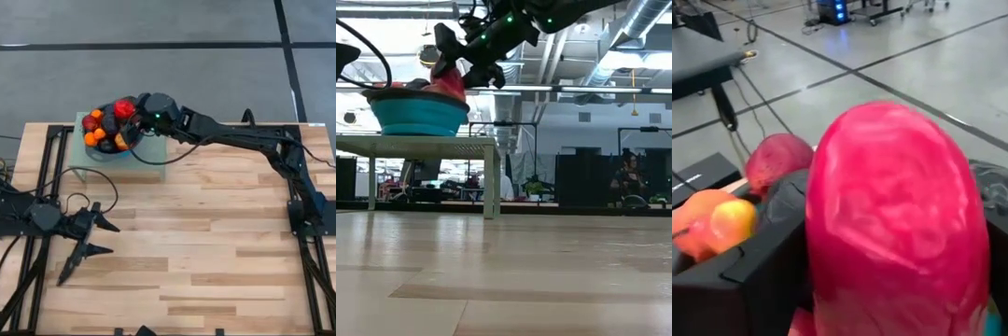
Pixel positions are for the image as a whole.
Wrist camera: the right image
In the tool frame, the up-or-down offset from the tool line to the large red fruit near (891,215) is 0.02 m up.
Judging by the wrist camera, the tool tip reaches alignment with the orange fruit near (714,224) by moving down.
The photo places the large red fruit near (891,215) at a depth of 0.07 m.
